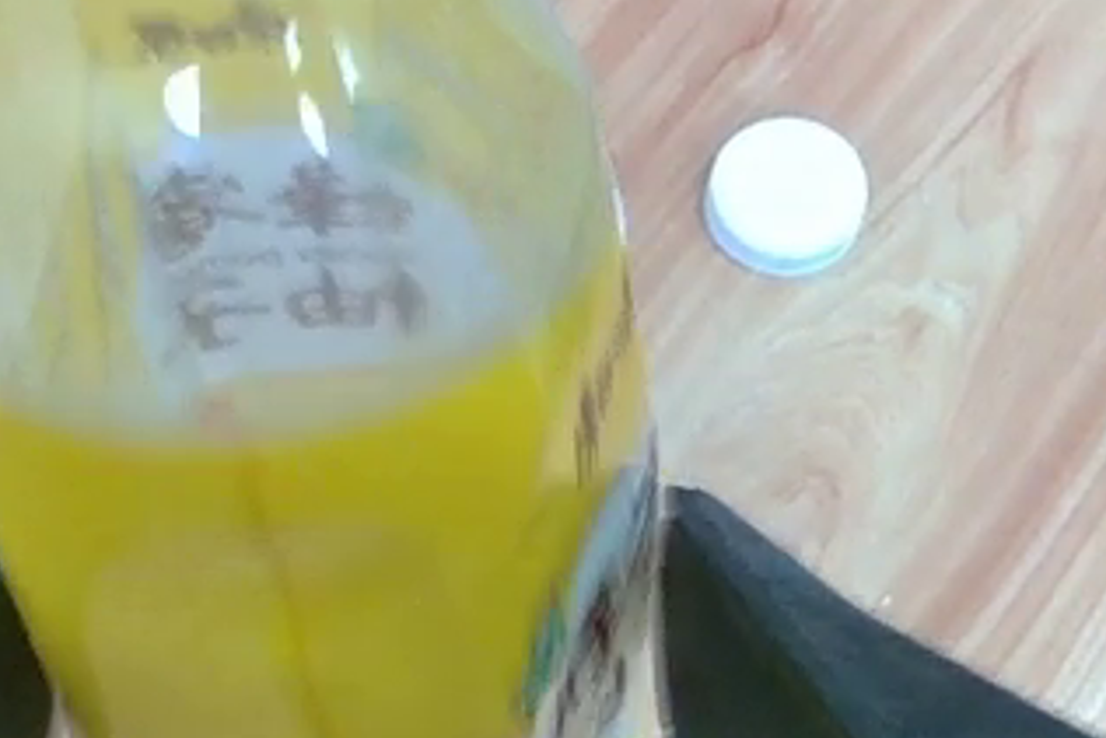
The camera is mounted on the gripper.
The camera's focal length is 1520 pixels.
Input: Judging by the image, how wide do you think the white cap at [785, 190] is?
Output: To grasp the white cap at [785, 190], the gripper must open about 0.041 metres.
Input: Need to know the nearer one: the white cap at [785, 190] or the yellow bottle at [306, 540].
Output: Depth-wise, of the white cap at [785, 190] and the yellow bottle at [306, 540], the nearer is the yellow bottle.
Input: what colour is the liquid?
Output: it's bright yellow.
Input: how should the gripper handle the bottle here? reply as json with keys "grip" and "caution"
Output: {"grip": "hold it gently around the sides and keep it upright", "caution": "it has liquid in it and looks open, so don't tilt or squeeze it"}
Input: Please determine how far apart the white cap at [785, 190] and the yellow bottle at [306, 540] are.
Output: Measured point to point, the white cap at [785, 190] and the yellow bottle at [306, 540] are 0.316 metres apart.
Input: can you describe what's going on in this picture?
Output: a clear bottle partly filled with a drink takes up the left side of the view, with some printed writing on its label. a round cap sits by itself on a wood-grain surface to the right. something dark pokes in at the bottom, probably part of the gripper.
